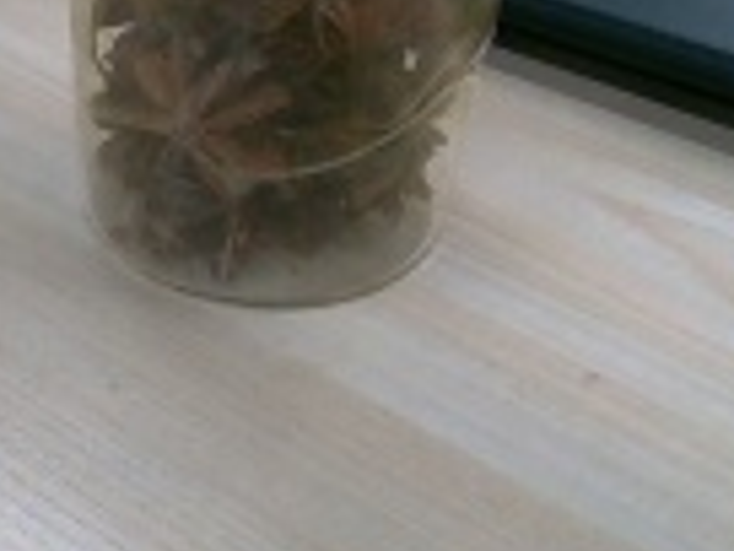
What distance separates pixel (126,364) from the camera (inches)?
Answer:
around 6.9 in
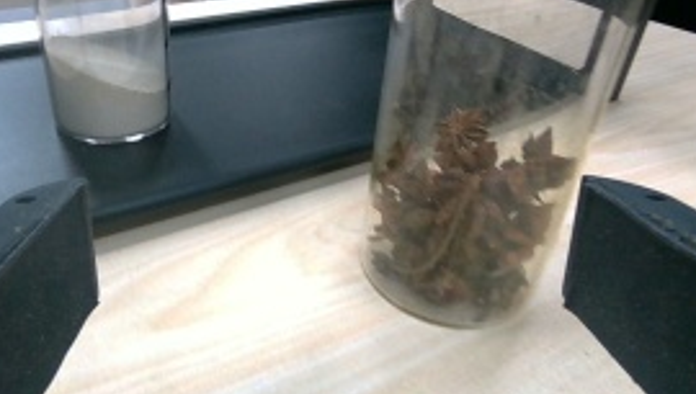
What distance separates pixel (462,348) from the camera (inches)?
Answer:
around 7.4 in
